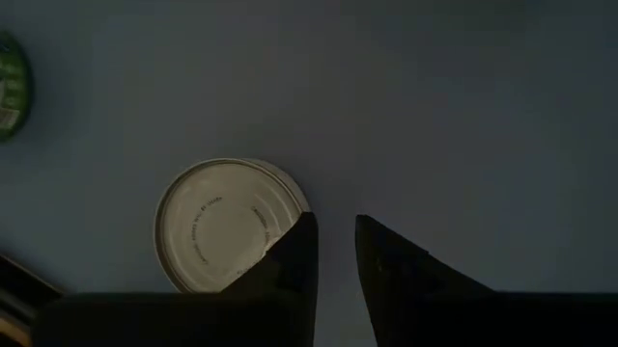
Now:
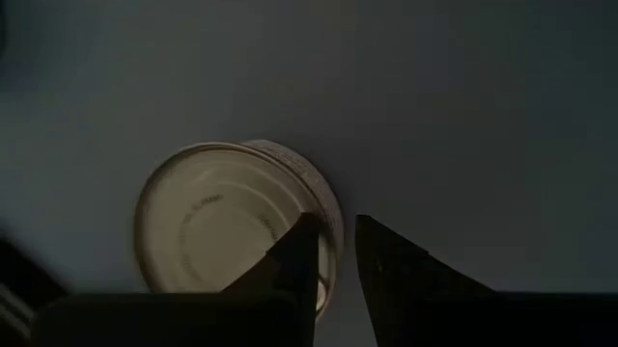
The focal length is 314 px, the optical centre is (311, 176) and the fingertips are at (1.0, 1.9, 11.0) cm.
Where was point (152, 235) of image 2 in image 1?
[169, 231]
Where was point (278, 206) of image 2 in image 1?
[267, 200]
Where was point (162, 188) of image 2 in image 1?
[178, 194]
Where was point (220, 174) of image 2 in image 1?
[223, 182]
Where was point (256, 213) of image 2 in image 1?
[249, 206]
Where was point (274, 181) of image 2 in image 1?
[266, 185]
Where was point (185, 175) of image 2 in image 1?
[196, 184]
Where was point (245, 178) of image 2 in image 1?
[243, 184]
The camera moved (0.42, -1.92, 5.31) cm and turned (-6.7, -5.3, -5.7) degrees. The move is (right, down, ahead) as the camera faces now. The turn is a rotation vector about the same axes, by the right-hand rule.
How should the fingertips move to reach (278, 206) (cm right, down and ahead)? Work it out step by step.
Same point in image 1: (267, 200)
Lens distortion: small
Corrected for the turn = (267, 200) rotated by (6.7, 5.3, 5.7) degrees = (296, 160)
Shift in y = 160 − 206 = -46 px
Pixels from centre = 160 − 176 = -16 px
Depth = (focal length × move down − pixels from centre × move ahead) ÷ shift = (314 × (-1.92) − (-16) × 5.31) ÷ (-46) = (-602.88 − (-84.96)) ÷ (-46) = -517.92 ÷ (-46) = 11.3 cm
Right of the camera = (x − centre x) × depth ÷ focal length = (278 − 311) × 11.3 ÷ 314 = -1.2 cm
Down from the camera = (y − centre y) × depth ÷ focal length = (206 − 176) × 11.3 ÷ 314 = 1.1 cm
Offset = (right, down, depth) − fingertips = (-1.2, 1.1, 11.3) − (1.0, 1.9, 11.0) = (-2.2, -0.8, 0.3) cm
Between the fingers? maybe
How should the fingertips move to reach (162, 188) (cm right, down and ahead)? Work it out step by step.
Same point in image 1: (178, 194)
Lens distortion: small
Corrected for the turn = (178, 194) rotated by (6.7, 5.3, 5.7) degrees = (211, 146)
Shift in x = 211 − 162 = 49 px
Pixels from centre = 211 − 311 = -100 px
Depth = (focal length × move right − pixels from centre × move ahead) ÷ shift = (314 × 0.42 − (-100) × 5.31) ÷ 49 = (131.88 − (-531)) ÷ 49 = 662.88 ÷ 49 = 13.5 cm
Right of the camera = (x − centre x) × depth ÷ focal length = (162 − 311) × 13.5 ÷ 314 = -6.4 cm
Down from the camera = (y − centre y) × depth ÷ focal length = (188 − 176) × 13.5 ÷ 314 = 0.5 cm
Offset = (right, down, depth) − fingertips = (-6.4, 0.5, 13.5) − (1.0, 1.9, 11.0) = (-7.4, -1.4, 2.5) cm
Between the fingers? no
